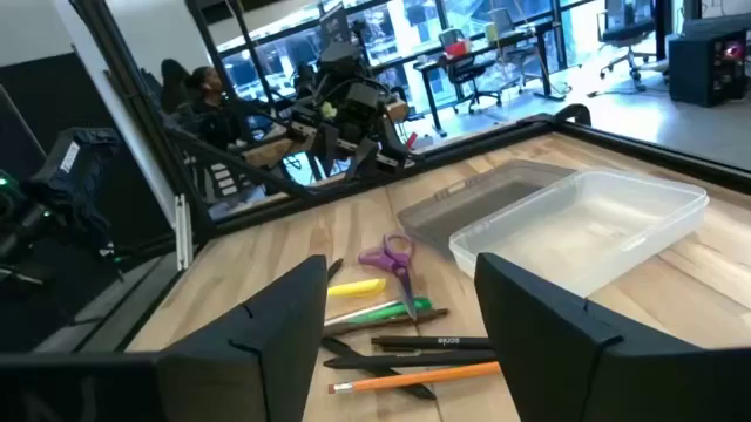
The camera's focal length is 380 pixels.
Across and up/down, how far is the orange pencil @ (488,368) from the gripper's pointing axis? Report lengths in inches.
Right 2.9 inches, down 6.0 inches
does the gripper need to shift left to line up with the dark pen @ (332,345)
Yep
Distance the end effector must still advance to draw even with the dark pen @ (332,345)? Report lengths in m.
0.193 meters
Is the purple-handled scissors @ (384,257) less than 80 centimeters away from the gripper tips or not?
Yep
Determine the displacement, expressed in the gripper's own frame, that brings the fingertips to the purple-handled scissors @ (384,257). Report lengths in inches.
Right 0.1 inches, down 6.8 inches, forward 13.5 inches
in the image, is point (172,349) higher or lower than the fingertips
Lower
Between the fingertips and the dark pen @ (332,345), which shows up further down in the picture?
The dark pen @ (332,345)
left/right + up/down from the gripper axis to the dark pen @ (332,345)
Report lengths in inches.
Left 1.9 inches, down 7.4 inches
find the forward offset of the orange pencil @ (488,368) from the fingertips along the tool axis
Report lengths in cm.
12.6 centimeters
